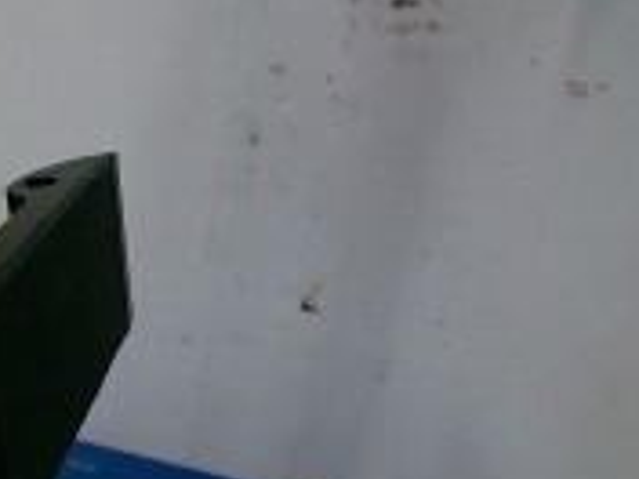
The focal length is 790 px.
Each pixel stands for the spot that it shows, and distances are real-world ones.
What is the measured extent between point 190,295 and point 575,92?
0.607ft

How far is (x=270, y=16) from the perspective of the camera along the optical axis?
13.27 inches

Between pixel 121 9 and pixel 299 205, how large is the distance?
121 mm

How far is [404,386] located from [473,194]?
0.280 ft

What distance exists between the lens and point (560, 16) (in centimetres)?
31.4

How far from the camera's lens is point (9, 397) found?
0.077 meters

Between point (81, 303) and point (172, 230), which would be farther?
point (172, 230)

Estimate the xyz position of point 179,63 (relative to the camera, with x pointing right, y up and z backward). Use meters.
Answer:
(-0.062, 0.078, -0.346)

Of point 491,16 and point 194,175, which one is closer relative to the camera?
point 491,16

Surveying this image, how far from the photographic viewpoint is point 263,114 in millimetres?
339

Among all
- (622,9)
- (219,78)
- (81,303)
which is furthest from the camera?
(219,78)

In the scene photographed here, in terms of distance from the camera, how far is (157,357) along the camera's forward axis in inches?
13.92

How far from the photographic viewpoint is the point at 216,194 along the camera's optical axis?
13.59 inches

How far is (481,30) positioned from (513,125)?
0.137 feet

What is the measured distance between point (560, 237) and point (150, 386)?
188 millimetres

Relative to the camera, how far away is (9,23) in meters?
0.360

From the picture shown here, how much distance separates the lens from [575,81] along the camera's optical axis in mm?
315

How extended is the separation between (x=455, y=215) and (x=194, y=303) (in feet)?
0.393

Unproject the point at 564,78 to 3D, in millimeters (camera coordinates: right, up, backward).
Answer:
(101, 66, -315)

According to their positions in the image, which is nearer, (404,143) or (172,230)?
(404,143)

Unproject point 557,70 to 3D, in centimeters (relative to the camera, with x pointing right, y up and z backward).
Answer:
(9.8, 6.9, -31.6)

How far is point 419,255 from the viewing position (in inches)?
12.98

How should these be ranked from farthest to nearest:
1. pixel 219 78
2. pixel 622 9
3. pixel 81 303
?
pixel 219 78, pixel 622 9, pixel 81 303
